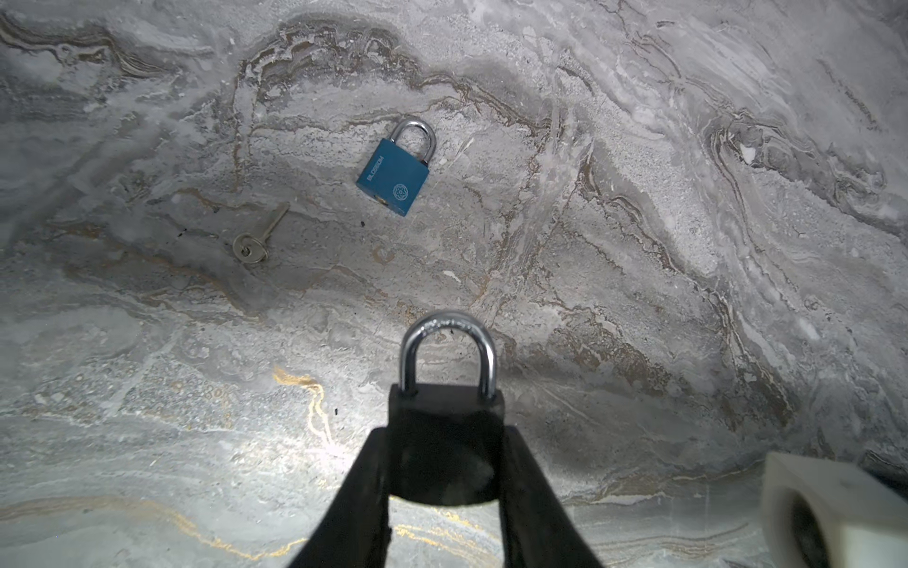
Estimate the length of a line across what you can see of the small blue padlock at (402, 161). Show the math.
Physical size ≈ 3.6 cm
Edges: (378, 147), (426, 176)
Apparent size = sqrt((426 - 378)^2 + (176 - 147)^2) = 56 px
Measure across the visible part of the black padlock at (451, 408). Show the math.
Physical size ≈ 3.2 cm
Edges: (389, 405), (504, 411)
Apparent size = sqrt((504 - 389)^2 + (411 - 405)^2) = 115 px
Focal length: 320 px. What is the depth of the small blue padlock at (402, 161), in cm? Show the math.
Depth = focal length * physical size / apparent size = 320 * 3.6 / 56 = 20.6 cm
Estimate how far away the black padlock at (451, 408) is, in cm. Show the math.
Depth = focal length * physical size / apparent size = 320 * 3.2 / 115 = 8.9 cm
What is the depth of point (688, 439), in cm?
27.5
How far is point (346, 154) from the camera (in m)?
0.216
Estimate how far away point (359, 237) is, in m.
0.215
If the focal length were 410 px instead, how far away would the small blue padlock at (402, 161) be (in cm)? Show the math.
Depth = focal length * physical size / apparent size = 410 * 3.6 / 56 = 26.4 cm
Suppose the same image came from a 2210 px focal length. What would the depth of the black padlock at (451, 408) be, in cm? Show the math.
Depth = focal length * physical size / apparent size = 2210 * 3.2 / 115 = 61.5 cm
